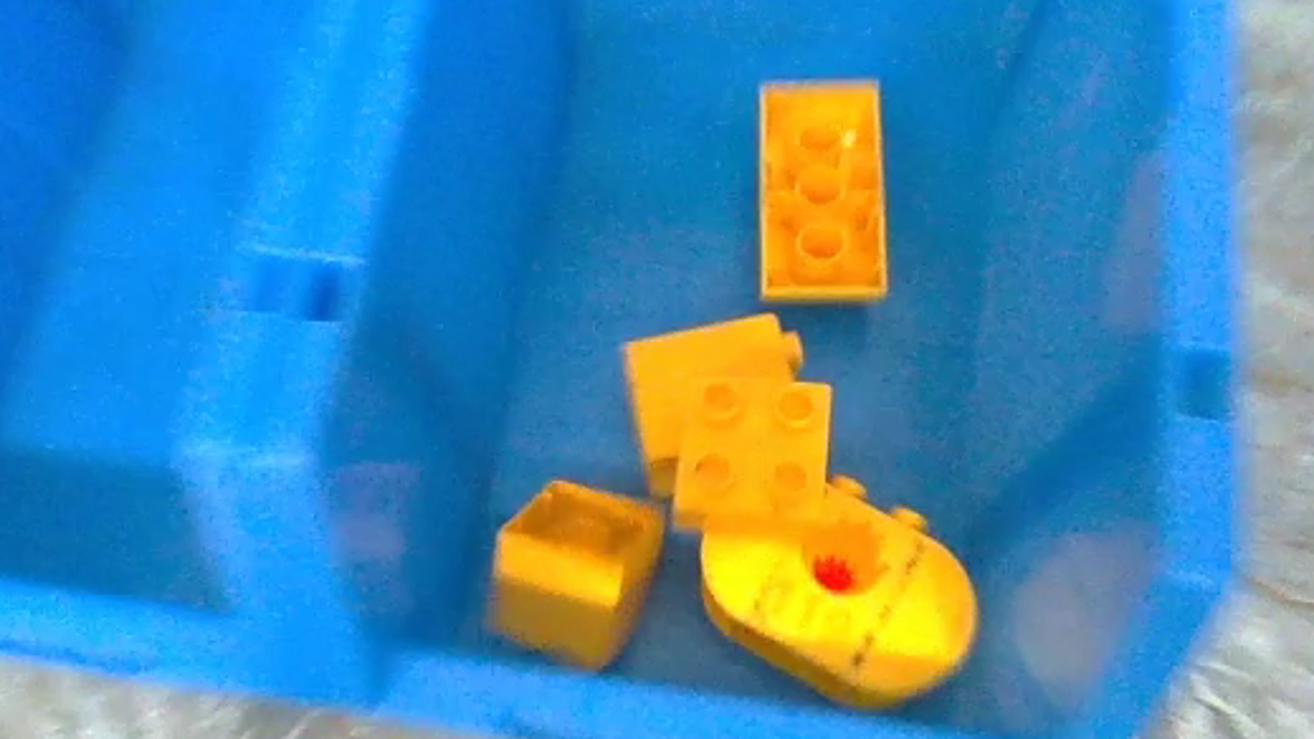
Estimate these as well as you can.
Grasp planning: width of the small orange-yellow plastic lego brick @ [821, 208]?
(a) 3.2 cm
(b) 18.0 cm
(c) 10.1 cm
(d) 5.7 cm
(a) 3.2 cm
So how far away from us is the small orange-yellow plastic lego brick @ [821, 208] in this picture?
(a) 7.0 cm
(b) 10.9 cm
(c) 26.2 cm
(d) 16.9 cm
(c) 26.2 cm
